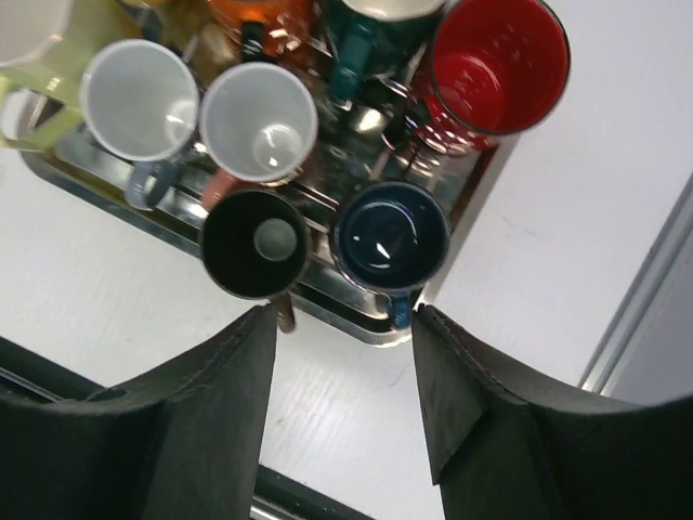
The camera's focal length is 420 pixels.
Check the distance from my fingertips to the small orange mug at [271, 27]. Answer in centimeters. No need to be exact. Roughly 22 cm.
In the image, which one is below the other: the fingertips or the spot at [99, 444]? The spot at [99, 444].
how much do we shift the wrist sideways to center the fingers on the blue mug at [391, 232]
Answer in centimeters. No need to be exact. 4 cm to the right.
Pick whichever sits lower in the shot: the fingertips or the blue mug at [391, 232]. The fingertips.
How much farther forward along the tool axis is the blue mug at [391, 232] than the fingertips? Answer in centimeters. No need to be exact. Roughly 15 cm.
